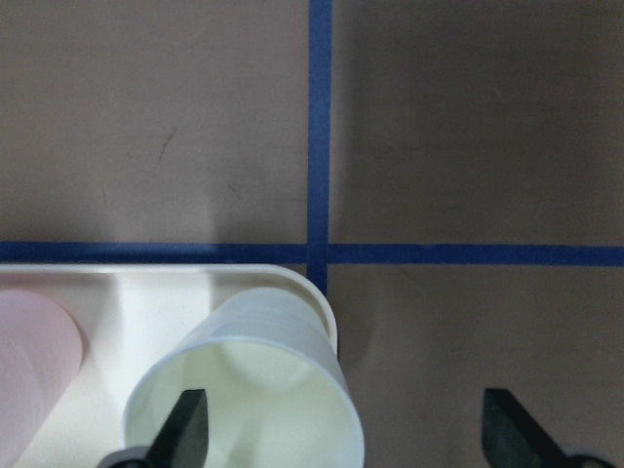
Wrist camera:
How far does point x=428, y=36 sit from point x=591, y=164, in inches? 3.8
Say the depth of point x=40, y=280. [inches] 8.5
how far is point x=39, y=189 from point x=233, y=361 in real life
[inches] 4.8
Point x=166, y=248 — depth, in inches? 8.5
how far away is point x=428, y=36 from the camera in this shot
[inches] 7.7
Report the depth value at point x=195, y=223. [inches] 8.4
